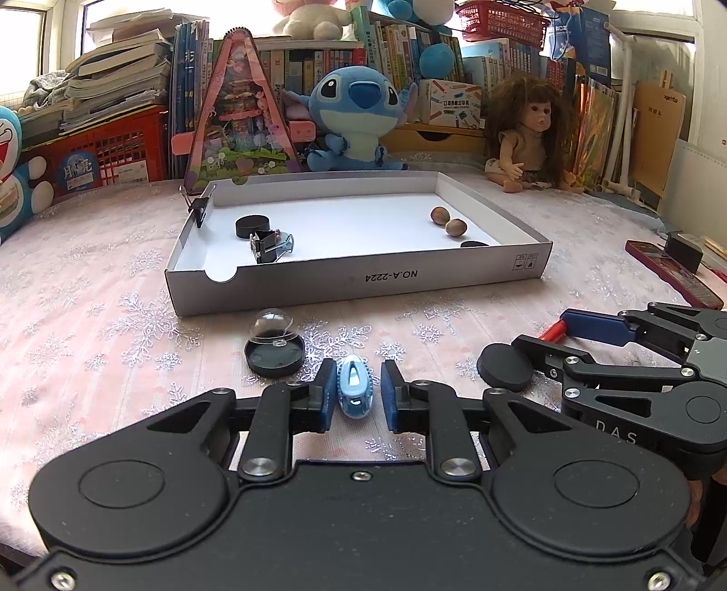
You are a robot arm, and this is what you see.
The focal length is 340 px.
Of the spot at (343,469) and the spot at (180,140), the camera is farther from the spot at (180,140).
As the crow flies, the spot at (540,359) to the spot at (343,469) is 15.1 centimeters.
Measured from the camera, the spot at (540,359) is 16.9 centimeters away.
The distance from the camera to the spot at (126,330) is 18.5 centimeters.
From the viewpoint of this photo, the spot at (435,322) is 21.6 centimeters away.
